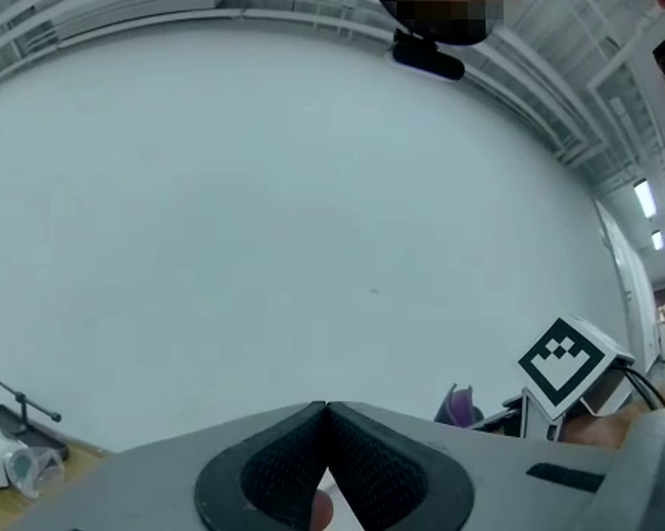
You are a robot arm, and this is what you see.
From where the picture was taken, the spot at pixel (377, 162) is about 0.700 m away.
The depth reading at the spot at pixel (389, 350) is 0.484 m.
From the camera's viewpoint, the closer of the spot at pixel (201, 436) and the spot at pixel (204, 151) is the spot at pixel (201, 436).
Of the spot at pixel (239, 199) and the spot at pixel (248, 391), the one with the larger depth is the spot at pixel (239, 199).
